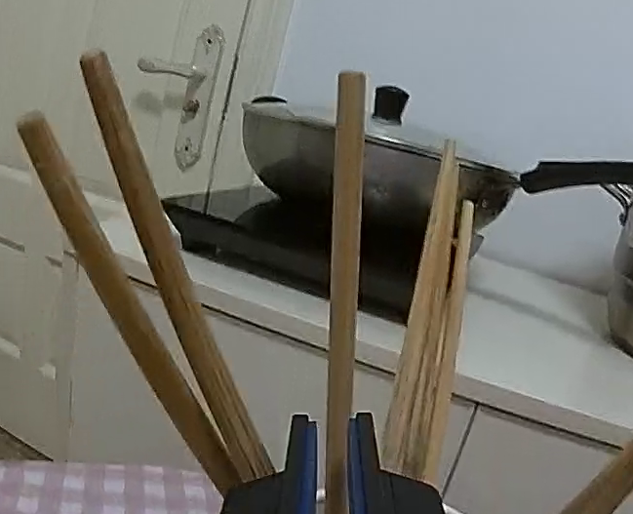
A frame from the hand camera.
please estimate depth for the surface at 76,134
(Unit: centimetres) -> About 111.4 cm
Tell me which of the surface at 82,369 and the surface at 486,88 is more distant from the lens. -> The surface at 486,88
What's the camera-distance offset of the surface at 627,21 beyond the surface at 621,387 in centimetres? -> About 29.5 cm
